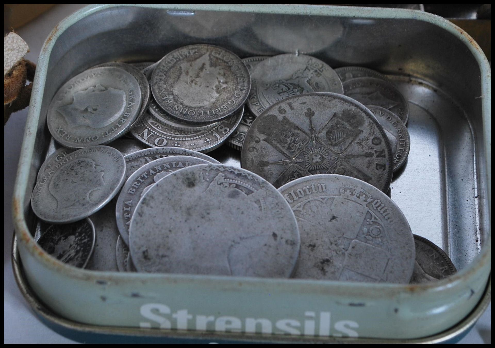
the silver coin seen at (214, 225) z-depth = 5.5 inches
pixel (326, 291) camera range = 5.0 inches
pixel (276, 160) camera distance = 6.2 inches
viewer distance to pixel (21, 179) = 5.6 inches
pixel (198, 154) depth value = 6.1 inches
pixel (326, 291) distance from the silver coin seen at (214, 225) = 0.9 inches
